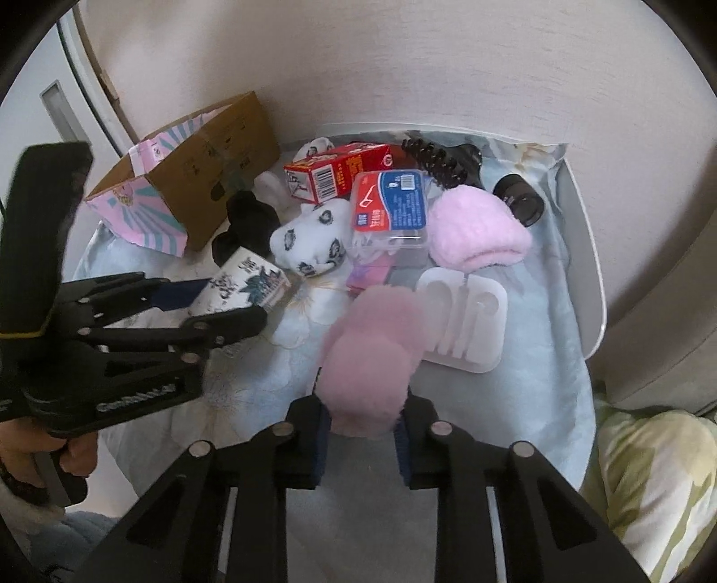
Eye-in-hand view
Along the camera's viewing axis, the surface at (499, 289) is 15.4 cm out.
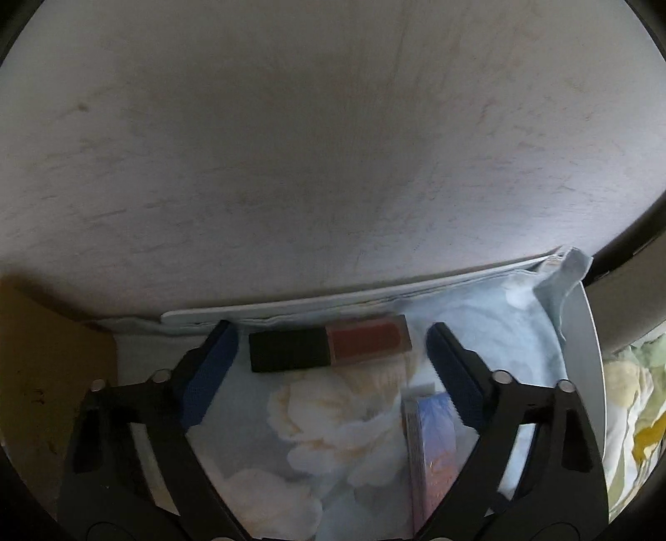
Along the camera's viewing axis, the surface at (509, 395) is 5.8 cm out.
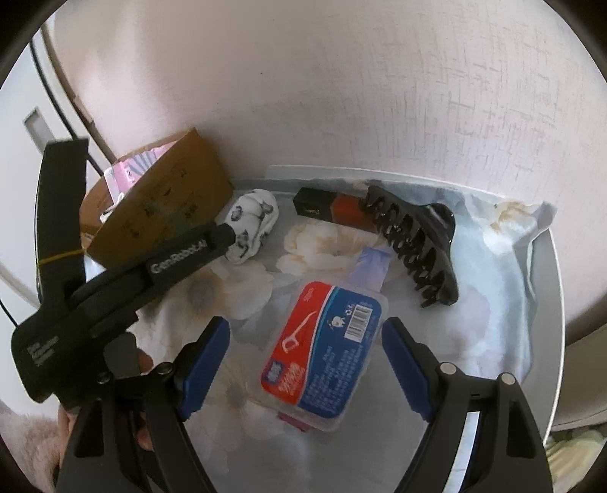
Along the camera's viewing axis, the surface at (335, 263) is 18.0 cm out.
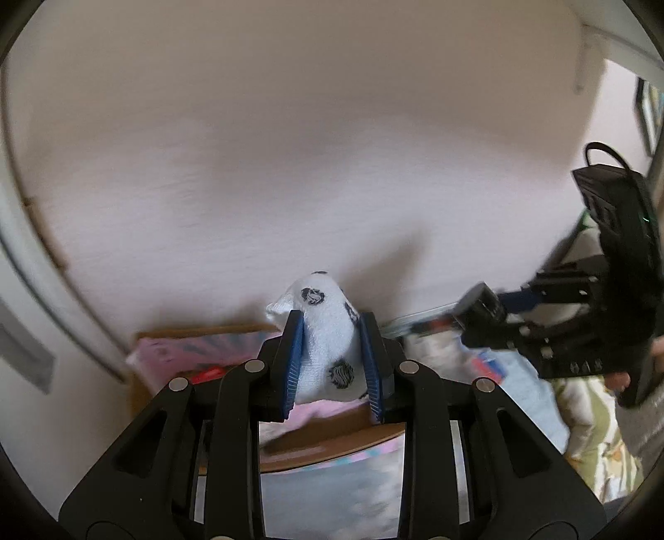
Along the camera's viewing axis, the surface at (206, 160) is 16.2 cm out.
